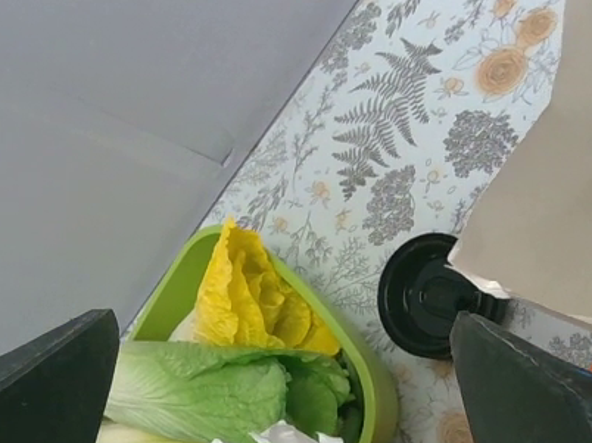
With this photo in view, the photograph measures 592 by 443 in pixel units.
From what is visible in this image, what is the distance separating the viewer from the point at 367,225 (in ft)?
1.716

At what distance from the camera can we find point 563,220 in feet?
0.618

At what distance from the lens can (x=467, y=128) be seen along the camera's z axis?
480 mm

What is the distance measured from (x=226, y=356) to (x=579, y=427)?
337mm

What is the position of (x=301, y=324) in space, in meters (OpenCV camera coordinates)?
(0.004, 0.087, 0.481)

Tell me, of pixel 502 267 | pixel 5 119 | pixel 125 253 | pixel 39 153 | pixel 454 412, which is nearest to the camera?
pixel 502 267

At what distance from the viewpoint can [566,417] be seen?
8.8 centimetres

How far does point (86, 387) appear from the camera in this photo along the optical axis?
0.412 ft

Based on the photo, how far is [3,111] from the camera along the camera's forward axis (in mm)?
509

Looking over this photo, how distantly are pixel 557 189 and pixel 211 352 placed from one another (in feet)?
0.972

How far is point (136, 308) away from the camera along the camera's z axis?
74.0 cm

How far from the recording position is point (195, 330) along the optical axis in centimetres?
49.3

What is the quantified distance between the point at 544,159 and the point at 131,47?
439mm

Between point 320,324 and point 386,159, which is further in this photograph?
point 386,159

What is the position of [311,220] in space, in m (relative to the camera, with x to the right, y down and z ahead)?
(0.015, -0.001, 0.569)

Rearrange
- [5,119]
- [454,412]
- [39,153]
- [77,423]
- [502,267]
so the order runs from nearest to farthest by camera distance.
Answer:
[77,423]
[502,267]
[454,412]
[5,119]
[39,153]

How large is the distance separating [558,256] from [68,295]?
606 mm

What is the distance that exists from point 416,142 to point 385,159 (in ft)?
0.107

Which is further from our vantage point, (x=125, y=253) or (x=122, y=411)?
(x=125, y=253)

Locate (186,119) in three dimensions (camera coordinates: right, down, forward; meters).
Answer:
(-0.115, -0.106, 0.611)

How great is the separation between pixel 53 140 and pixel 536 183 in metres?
0.481

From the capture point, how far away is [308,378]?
0.401 meters
